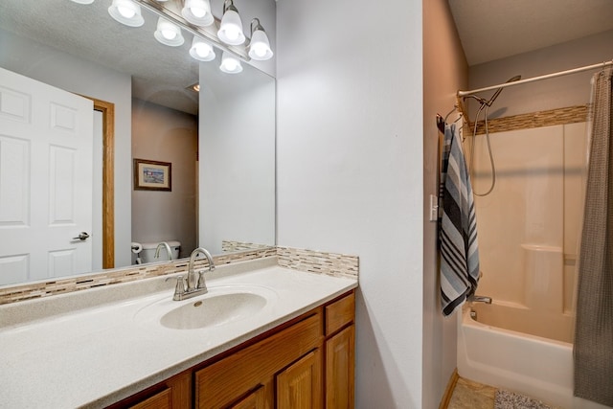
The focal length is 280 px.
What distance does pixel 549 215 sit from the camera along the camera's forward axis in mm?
2188

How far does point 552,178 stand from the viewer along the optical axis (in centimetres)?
218

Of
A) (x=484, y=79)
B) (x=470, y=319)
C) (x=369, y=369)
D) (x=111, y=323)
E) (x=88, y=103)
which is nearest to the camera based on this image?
(x=111, y=323)

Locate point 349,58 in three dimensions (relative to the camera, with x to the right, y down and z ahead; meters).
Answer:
(0.23, -0.77, 1.47)

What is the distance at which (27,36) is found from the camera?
94 centimetres

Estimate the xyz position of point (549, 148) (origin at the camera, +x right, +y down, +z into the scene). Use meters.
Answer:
(1.92, -0.44, 2.19)

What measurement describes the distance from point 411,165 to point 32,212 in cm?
148

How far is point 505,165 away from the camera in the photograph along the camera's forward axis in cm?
237

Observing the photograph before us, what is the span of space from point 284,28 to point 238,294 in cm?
162

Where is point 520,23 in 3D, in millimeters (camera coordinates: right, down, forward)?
(1487, -1258, 1920)

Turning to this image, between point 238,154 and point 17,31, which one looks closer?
point 17,31

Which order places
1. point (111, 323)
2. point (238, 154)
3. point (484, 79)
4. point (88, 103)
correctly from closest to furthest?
point (111, 323) < point (88, 103) < point (238, 154) < point (484, 79)

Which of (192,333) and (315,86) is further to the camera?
(315,86)

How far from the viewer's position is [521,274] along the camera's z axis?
7.52ft

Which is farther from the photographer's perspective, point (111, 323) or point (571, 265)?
point (571, 265)

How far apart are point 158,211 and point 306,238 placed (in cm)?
79

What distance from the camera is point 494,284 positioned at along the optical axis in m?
2.40

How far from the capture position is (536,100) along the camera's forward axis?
2.25 meters

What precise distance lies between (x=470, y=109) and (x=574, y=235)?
4.24ft

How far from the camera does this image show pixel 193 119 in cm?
146

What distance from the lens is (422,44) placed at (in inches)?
49.4

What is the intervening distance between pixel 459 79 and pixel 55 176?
250cm

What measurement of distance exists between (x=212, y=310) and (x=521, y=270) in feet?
8.05
